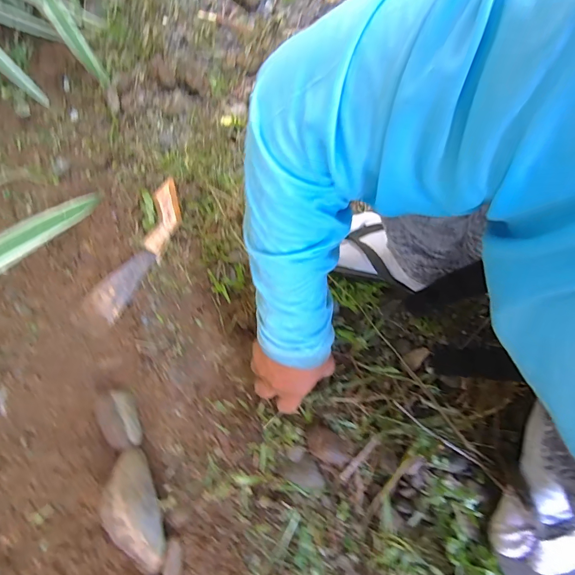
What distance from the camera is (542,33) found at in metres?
0.12

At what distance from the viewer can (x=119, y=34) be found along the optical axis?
27.63 inches

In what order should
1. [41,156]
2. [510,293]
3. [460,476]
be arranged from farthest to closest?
[41,156], [460,476], [510,293]

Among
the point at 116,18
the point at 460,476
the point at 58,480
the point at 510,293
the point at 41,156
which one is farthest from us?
the point at 116,18

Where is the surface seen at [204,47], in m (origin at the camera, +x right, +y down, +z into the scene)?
(-0.168, -0.471, 0.684)

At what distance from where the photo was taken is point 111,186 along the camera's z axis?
60.1cm

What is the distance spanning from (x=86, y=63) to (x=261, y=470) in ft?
2.42

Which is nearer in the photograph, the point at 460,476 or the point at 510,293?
the point at 510,293

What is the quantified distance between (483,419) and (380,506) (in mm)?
180

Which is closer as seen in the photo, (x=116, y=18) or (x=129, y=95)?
(x=129, y=95)

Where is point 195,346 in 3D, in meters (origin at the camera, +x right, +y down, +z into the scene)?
(-0.141, 0.087, 0.522)

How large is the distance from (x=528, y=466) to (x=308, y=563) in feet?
0.96

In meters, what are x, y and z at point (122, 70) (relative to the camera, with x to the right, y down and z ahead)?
(-0.324, -0.424, 0.660)

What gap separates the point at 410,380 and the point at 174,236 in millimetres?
417

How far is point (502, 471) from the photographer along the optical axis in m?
0.49

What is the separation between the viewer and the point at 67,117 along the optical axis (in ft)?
2.10

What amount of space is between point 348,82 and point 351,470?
46.1cm

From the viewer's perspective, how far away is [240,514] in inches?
17.84

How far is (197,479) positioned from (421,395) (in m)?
0.33

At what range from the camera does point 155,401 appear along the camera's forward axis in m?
0.49

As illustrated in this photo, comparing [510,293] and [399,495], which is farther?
[399,495]

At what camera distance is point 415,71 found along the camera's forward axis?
156 mm

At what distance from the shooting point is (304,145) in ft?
0.73
